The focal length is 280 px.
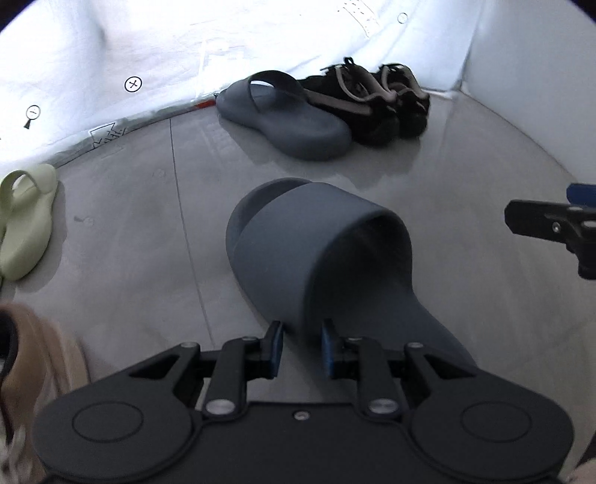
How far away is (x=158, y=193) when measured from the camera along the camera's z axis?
0.958ft

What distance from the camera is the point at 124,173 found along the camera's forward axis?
320 millimetres

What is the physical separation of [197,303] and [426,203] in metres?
0.256

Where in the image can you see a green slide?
[24, 223]

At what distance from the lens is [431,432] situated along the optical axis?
4.6 centimetres

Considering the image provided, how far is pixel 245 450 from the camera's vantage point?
0.045 meters

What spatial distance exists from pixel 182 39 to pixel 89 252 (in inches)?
13.77

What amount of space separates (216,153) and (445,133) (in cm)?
38.0

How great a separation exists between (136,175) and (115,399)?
350mm

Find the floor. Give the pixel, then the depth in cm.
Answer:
(130,241), 24.8 cm

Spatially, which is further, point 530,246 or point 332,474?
point 530,246

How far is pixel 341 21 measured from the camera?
0.358 metres

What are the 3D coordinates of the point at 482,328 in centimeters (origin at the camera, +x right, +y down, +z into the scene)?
(15.5, 6.2, 19.9)

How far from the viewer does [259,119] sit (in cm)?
34.8

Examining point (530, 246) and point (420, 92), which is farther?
point (420, 92)

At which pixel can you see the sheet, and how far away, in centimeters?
(111, 56), 27.0 centimeters

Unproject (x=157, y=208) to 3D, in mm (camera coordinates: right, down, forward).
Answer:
(-162, -53, 276)

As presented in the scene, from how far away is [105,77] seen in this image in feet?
0.948

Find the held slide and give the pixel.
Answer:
(316,257)

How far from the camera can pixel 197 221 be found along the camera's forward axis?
0.867 ft

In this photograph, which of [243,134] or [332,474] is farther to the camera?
[243,134]
